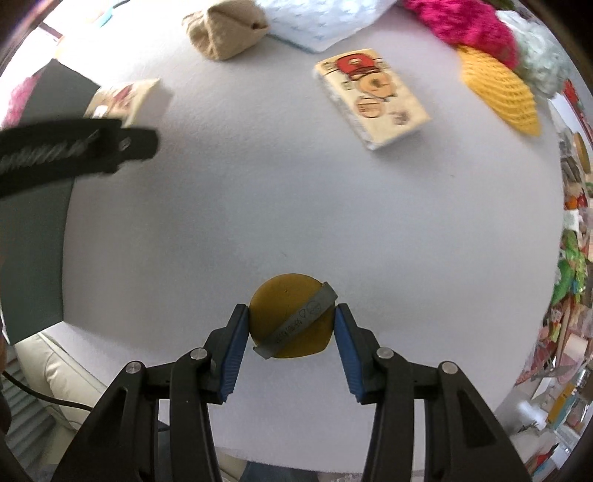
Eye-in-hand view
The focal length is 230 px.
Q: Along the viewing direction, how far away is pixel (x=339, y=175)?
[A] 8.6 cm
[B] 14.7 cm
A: B
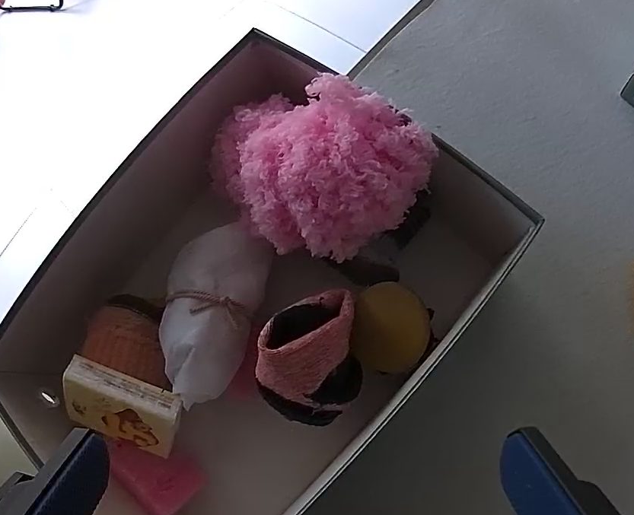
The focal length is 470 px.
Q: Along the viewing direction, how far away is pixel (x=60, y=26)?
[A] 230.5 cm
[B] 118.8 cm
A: B
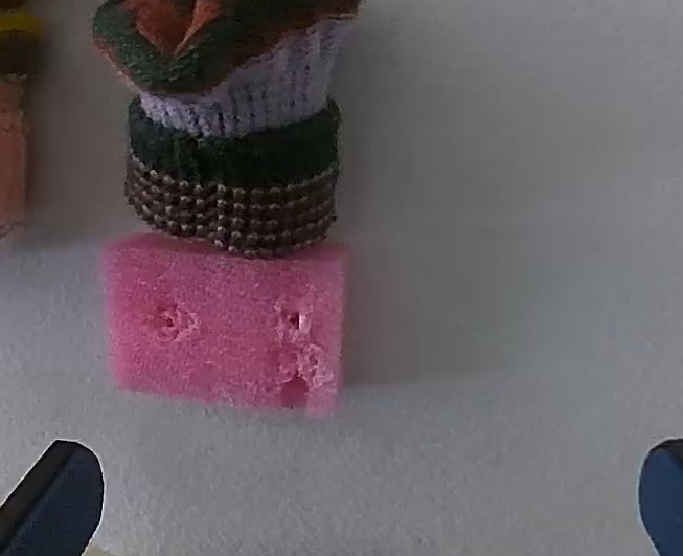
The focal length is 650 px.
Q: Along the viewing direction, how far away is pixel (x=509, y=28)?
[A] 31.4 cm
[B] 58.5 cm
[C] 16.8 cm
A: C
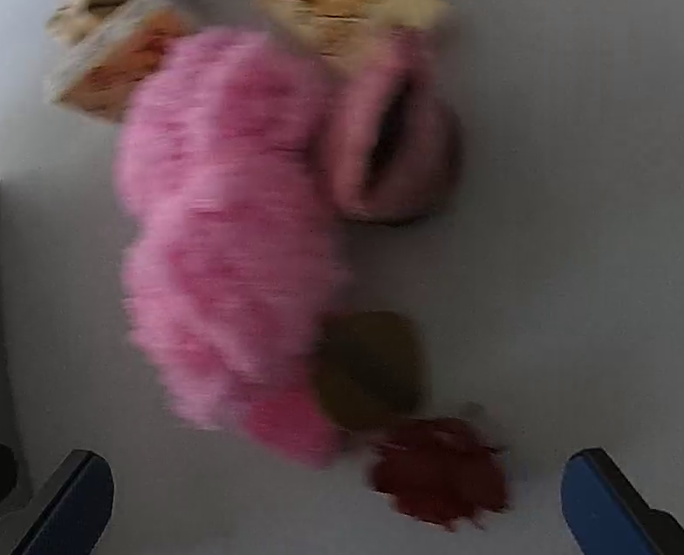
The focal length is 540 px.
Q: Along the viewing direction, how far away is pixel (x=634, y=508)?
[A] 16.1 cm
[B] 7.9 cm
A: B
